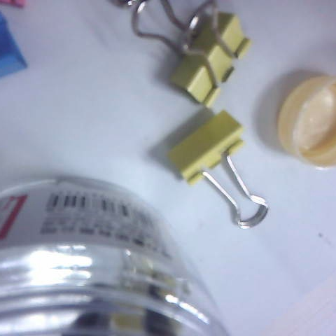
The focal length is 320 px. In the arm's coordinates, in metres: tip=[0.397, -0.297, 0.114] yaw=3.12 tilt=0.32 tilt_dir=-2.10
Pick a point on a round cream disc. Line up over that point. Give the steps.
Round cream disc: at (328, 121)
Spot straight below the gripper: (123, 249)
Gap right in the image ~ 0.077 m
Gap up in the image ~ 0.051 m
Image right, in the arm's axes = (cos(yaw), sin(yaw)) = (cos(3.12), sin(3.12)) = (-1.000, 0.022)
Image up, in the arm's axes = (-sin(yaw), cos(yaw)) = (-0.022, -1.000)
Move = gap right * image right + gap up * image up = 0.077 * (-1.000, 0.022) + 0.051 * (-0.022, -1.000) = (-0.078, -0.049) m
Target = tip + move = (0.397, -0.297) + (-0.078, -0.049) = (0.319, -0.346) m
Length of the move = sqrt((-0.078)**2 + (-0.049)**2) = 0.092 m
Lined up already (within 0.02 m)? 0.092 >= 0.02, so no
